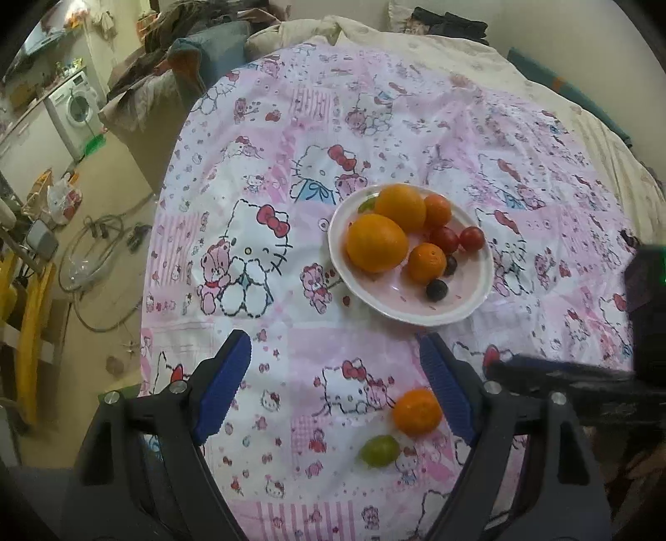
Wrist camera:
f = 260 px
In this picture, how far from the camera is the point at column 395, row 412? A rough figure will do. 8 inches
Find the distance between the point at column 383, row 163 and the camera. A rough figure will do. 14 inches
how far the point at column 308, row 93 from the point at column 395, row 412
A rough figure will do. 21 inches
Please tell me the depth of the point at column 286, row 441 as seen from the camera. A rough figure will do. 7 inches
